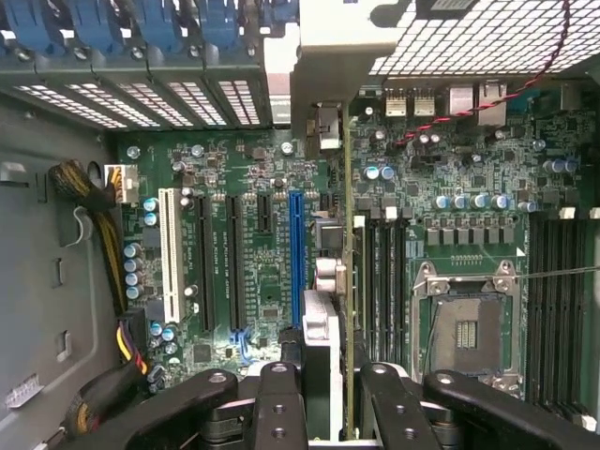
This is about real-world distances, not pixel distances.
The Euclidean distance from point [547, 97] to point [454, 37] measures 12.1 centimetres.
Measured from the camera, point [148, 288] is 24.6 centimetres away.
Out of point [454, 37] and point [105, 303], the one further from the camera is point [105, 303].
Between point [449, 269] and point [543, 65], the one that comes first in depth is point [543, 65].
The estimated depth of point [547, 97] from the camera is 23.6 centimetres.
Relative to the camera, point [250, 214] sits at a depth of 24.6 centimetres.
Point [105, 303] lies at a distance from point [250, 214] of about 10.8 centimetres.
